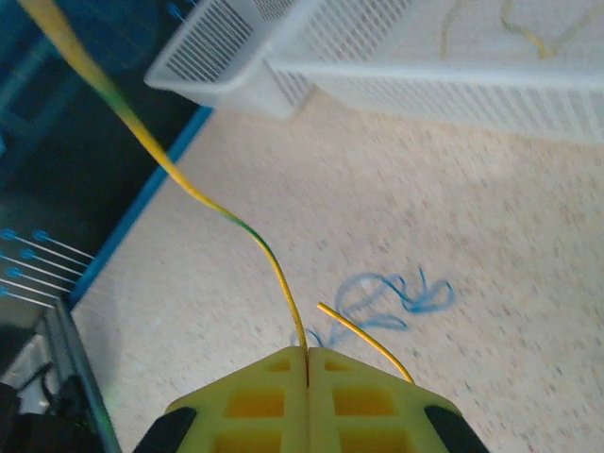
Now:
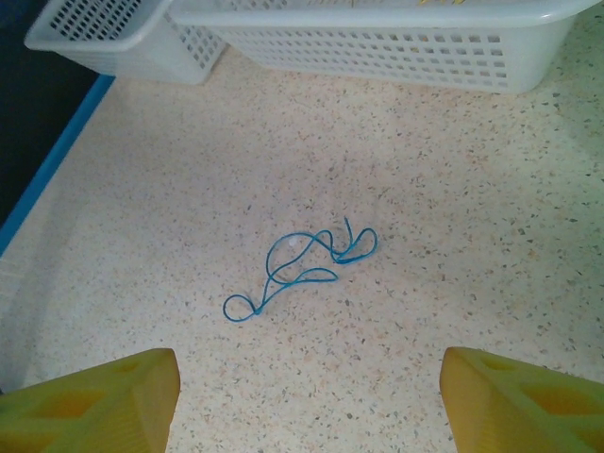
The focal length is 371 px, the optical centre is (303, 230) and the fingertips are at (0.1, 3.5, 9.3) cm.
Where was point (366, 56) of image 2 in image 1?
[456, 104]
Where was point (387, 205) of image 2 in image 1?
[466, 257]
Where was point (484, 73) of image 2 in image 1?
[586, 128]
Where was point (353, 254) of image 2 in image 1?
[425, 304]
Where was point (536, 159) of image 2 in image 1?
out of view
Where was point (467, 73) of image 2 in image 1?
[566, 126]
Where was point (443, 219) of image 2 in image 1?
[527, 279]
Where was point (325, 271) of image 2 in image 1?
[395, 317]
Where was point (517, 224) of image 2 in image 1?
out of view
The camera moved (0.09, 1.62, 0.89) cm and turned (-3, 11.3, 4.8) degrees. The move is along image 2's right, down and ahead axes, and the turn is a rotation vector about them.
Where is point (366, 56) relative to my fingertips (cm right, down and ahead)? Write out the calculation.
In image 1: (456, 104)
Lens distortion: small
With the camera's turn undone = (456, 104) rotated by (3, -11.3, -4.8) degrees = (367, 81)
Disparity in y = 81 - 56 = 25 px
Pixels from centre = 81 - 230 = -149 px
Depth = (focal length * move down - pixels from centre * move ahead) / disparity = (371 * 1.62 - (-149) * 0.89) / 25 = (601.02 - (-132.61)) / 25 = 733.63 / 25 = 29.3 cm
Right of the camera ~ 5.1 cm
Down from the camera ~ -13.9 cm
Offset = (right, down, depth) - fingertips = (5.1, -13.9, 29.3) - (0.1, 3.5, 9.3) = (5.0, -17.4, 20.0) cm
Would the fingertips close on that exact spot? no
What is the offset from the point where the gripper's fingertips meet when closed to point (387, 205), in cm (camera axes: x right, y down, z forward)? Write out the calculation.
In image 1: (466, 257)
Lens distortion: small
With the camera's turn undone = (466, 257) rotated by (3, -11.3, -4.8) degrees = (385, 227)
Disparity in y = 227 - 205 = 22 px
Pixels from centre = 227 - 230 = -3 px
Depth = (focal length * move down - pixels from centre * move ahead) / disparity = (371 * 1.62 - (-3) * 0.89) / 22 = (601.02 - (-2.67)) / 22 = 603.69 / 22 = 27.4 cm
Right of the camera = (x - centre x) * depth / focal length = (387 - 303) * 27.4 / 371 = 6.2 cm
Down from the camera = (y - centre y) * depth / focal length = (205 - 230) * 27.4 / 371 = -1.8 cm
Offset = (right, down, depth) - fingertips = (6.2, -1.8, 27.4) - (0.1, 3.5, 9.3) = (6.1, -5.3, 18.1) cm
Would the fingertips close on that exact spot? no
